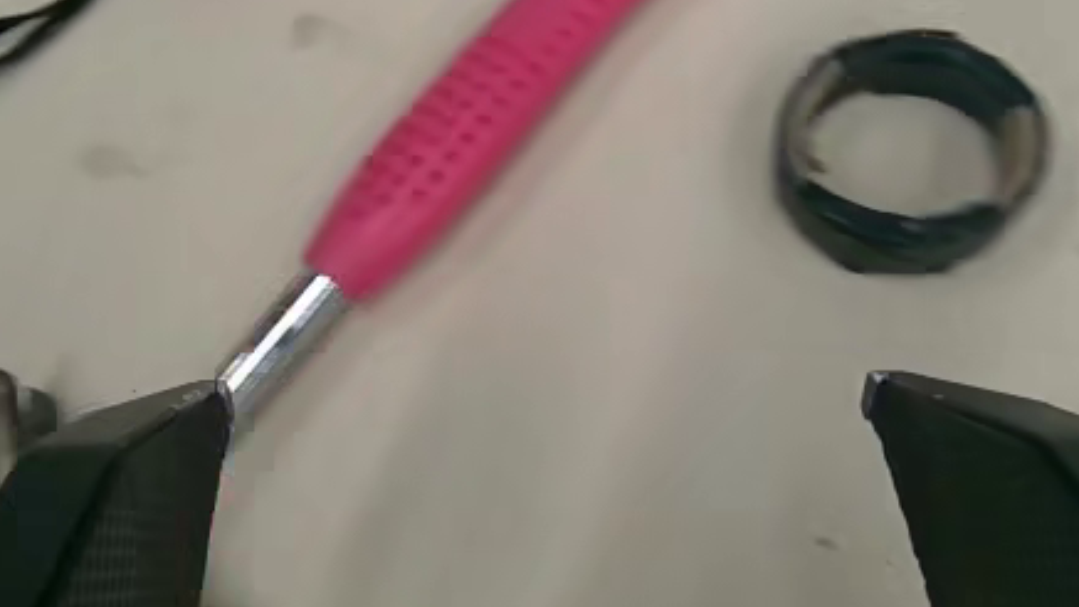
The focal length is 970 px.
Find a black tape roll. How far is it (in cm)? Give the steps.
Pixel: (927, 65)
Endpoints: (776, 151), (1048, 151)
Span in pixels = 1048 - 776 = 272 px
Actual span ≈ 4.2 cm
Depth = focal length · actual span / span in pixels = 970 · 4.2 / 272 = 15.0 cm
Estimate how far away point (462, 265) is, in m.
0.18
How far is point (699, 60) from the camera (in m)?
0.19
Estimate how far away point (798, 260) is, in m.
0.17
